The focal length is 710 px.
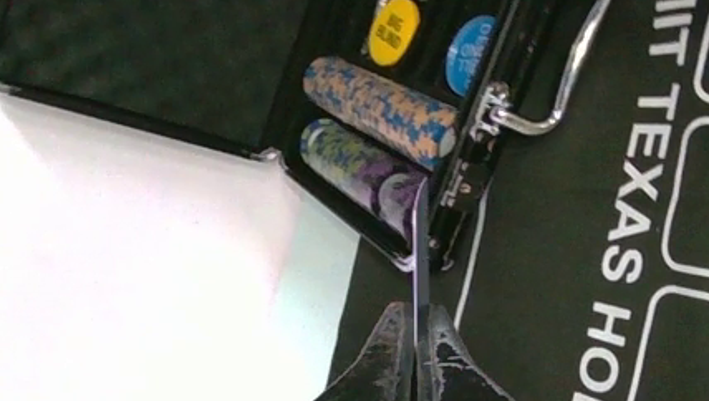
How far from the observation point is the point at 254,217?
59.5 cm

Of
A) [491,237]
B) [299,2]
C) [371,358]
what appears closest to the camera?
[371,358]

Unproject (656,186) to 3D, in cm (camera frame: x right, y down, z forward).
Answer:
(14.5, -0.7, 32.8)

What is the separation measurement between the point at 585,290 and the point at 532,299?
0.116ft

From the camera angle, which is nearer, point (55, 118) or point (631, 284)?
point (631, 284)

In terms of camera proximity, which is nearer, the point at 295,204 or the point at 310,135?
the point at 310,135

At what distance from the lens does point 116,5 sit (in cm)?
49.3

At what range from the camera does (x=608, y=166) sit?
354 millimetres

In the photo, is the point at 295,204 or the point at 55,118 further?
the point at 295,204

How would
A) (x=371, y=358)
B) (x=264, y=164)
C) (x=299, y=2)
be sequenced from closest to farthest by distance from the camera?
(x=371, y=358)
(x=299, y=2)
(x=264, y=164)

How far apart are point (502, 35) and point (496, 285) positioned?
0.456 ft

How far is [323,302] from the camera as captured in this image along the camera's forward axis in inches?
21.49

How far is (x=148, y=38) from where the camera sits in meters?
0.510

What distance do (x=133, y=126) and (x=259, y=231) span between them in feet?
0.445

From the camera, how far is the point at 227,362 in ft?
1.986

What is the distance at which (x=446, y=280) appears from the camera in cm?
43.7

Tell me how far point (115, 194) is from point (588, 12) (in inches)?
13.83

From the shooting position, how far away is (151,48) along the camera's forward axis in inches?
20.19

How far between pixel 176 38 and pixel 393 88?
6.53 inches

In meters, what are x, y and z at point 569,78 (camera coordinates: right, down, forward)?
(0.116, -0.066, 0.378)

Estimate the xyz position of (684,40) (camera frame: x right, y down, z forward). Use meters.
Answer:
(0.160, -0.077, 0.332)

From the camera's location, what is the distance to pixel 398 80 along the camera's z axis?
483 mm

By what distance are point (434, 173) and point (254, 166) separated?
0.224 m
